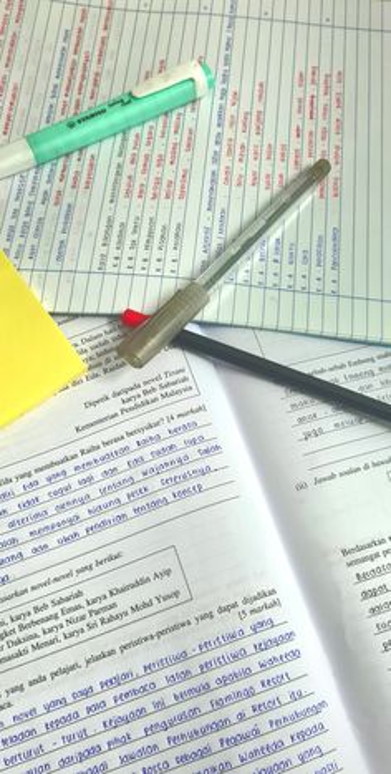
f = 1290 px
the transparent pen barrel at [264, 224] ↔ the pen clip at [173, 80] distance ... 9.8 cm
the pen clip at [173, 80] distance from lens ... 69.0 cm
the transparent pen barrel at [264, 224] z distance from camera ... 66.2 cm
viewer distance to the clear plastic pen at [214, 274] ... 64.8 cm
